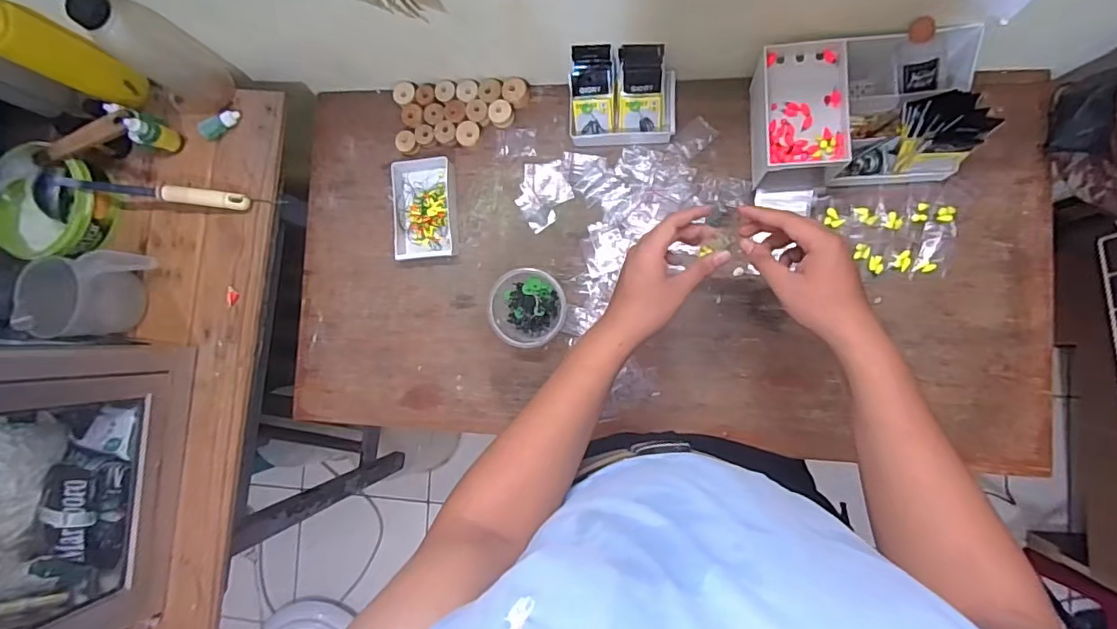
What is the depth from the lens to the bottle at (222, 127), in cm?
74.5
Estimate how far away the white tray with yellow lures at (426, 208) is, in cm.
76.9
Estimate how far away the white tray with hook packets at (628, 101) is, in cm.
70.1
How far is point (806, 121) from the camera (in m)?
0.615
